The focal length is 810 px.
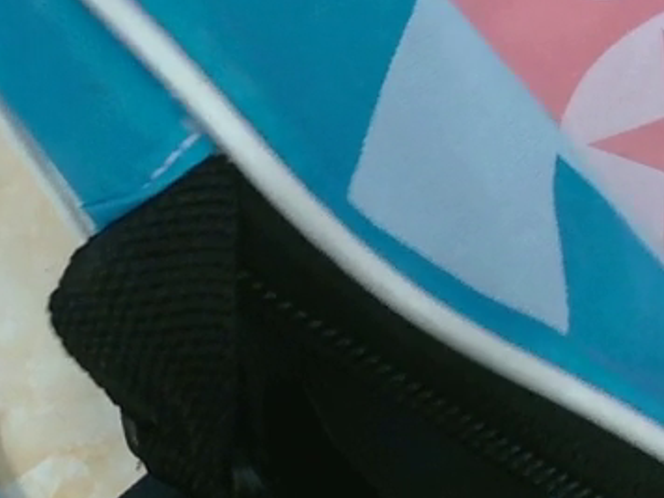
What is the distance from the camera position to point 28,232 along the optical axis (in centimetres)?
27.8

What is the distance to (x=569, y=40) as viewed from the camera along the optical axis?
290 millimetres

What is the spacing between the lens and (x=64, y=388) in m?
0.28

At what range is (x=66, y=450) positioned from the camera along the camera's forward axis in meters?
0.28

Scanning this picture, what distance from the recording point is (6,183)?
10.86 inches

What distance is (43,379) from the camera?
10.96 inches

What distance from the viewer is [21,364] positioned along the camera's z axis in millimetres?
277
